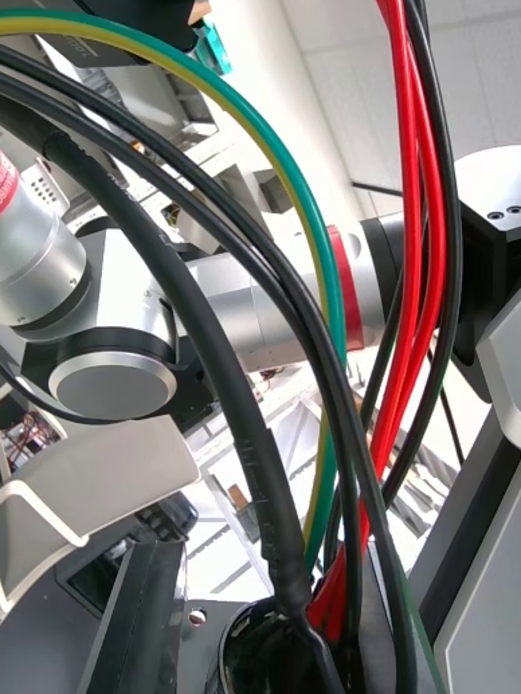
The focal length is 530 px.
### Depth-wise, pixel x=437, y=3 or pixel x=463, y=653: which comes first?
Pixel x=463, y=653.

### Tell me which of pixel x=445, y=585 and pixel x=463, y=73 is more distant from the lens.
Pixel x=463, y=73.

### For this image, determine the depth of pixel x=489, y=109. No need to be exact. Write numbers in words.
Two hundred nine centimetres.

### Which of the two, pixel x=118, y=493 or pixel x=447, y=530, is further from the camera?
Pixel x=118, y=493.

